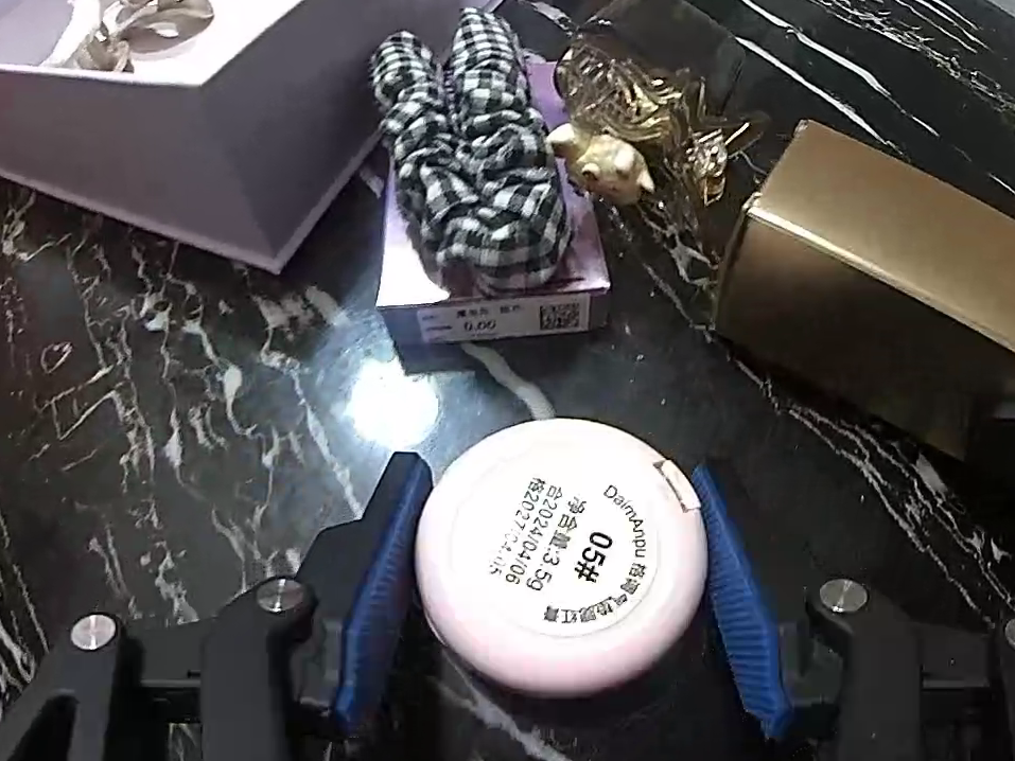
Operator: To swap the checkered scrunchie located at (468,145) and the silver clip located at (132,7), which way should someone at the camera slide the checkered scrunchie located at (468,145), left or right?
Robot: Left.
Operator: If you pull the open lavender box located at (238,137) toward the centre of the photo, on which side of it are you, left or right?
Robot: Right.
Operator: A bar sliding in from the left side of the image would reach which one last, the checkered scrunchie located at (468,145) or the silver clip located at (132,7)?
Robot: The checkered scrunchie.
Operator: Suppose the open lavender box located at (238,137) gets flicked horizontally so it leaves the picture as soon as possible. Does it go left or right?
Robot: Left.
